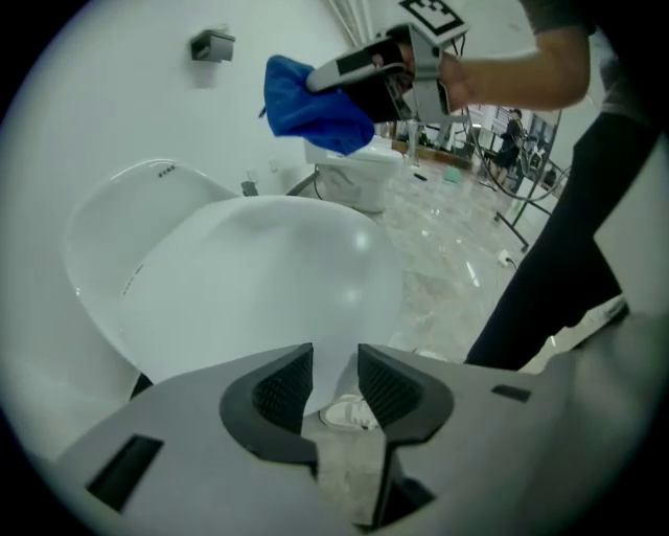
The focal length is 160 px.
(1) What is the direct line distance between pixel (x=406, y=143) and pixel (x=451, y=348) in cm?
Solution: 420.8 cm
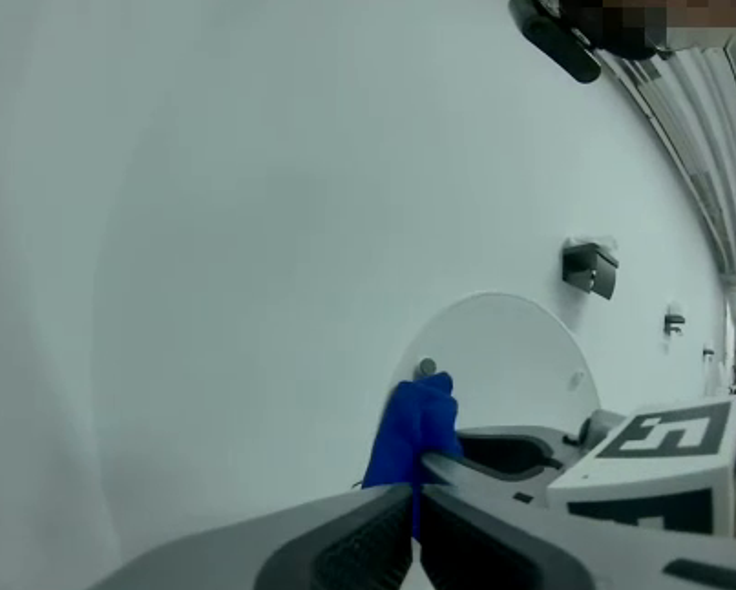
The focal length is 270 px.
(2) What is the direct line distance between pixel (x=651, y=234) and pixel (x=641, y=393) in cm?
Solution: 83.6 cm
